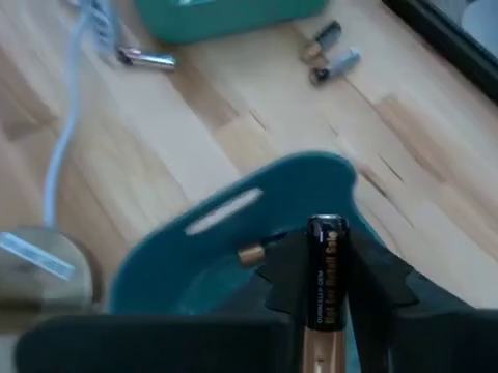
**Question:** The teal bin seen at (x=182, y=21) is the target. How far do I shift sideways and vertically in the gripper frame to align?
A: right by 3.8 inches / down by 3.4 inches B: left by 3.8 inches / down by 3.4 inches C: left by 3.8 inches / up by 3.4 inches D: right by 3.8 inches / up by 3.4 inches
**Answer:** C: left by 3.8 inches / up by 3.4 inches

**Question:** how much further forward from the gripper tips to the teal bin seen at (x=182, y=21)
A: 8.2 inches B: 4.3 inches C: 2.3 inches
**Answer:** A: 8.2 inches

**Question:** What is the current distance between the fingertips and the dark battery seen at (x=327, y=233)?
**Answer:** 0.6 inches

